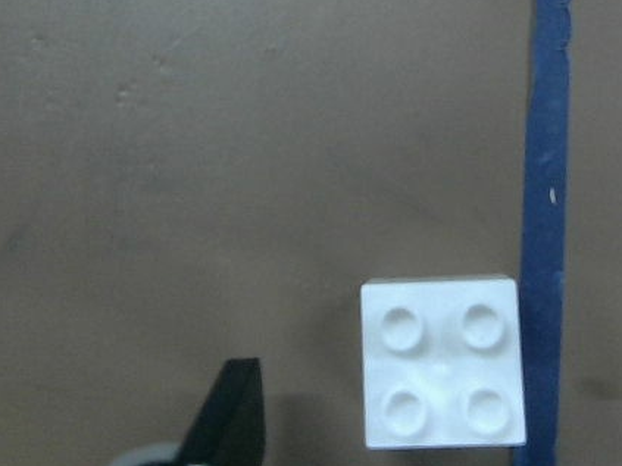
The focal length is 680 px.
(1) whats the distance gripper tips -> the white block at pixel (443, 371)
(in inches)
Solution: The white block at pixel (443, 371) is 1.1 in away.
